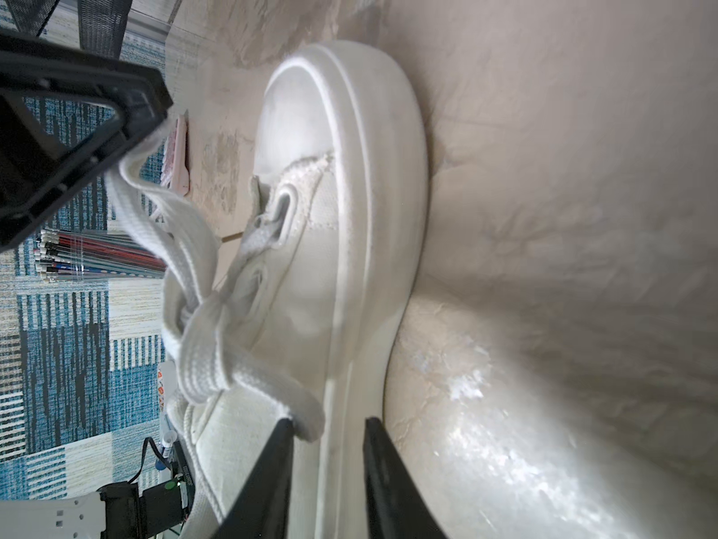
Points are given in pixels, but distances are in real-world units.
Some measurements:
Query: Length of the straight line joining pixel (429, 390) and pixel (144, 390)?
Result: 821 mm
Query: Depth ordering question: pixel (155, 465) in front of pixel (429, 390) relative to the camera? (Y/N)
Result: N
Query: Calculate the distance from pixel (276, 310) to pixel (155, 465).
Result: 635 mm
